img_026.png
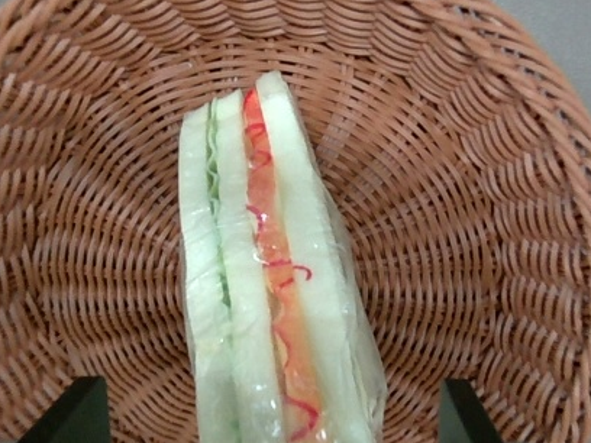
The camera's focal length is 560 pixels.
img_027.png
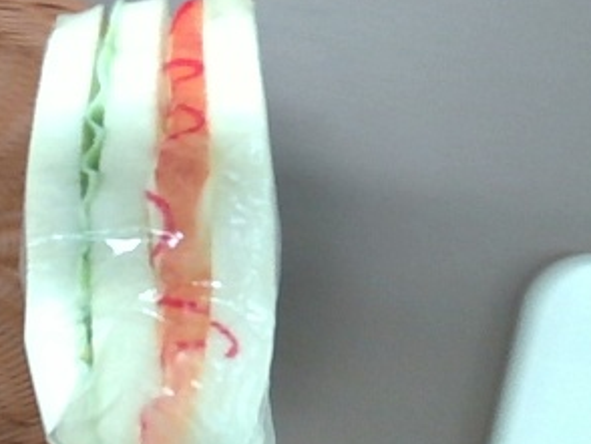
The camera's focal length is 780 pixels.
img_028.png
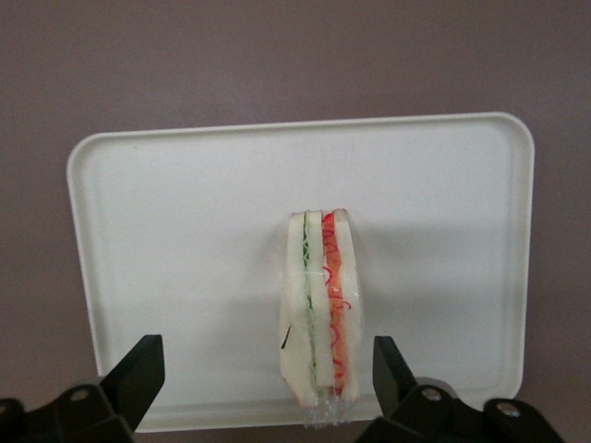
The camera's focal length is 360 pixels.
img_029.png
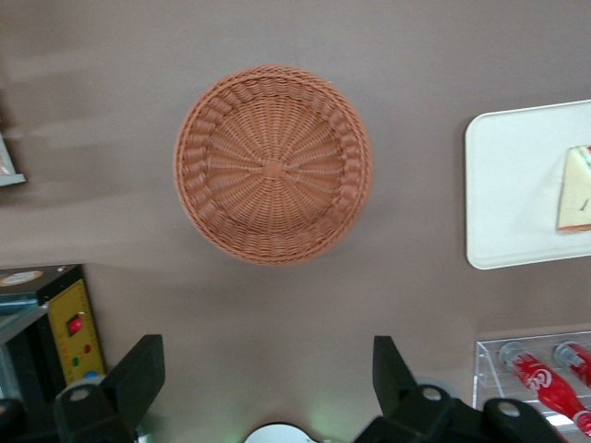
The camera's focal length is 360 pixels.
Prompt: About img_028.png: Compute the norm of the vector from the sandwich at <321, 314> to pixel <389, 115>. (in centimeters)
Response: 17.0 cm.

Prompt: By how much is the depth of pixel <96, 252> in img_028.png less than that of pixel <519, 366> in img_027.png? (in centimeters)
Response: 13.2 cm.

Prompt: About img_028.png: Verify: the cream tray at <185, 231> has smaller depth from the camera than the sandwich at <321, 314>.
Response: No.

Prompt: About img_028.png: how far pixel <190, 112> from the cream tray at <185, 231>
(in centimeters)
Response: 9.9 cm.

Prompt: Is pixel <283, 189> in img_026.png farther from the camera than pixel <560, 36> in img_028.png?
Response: No.

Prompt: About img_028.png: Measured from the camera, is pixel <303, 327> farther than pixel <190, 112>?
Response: No.

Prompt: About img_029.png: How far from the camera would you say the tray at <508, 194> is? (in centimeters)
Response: 60.6 cm.

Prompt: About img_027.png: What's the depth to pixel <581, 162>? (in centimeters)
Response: 42.2 cm.

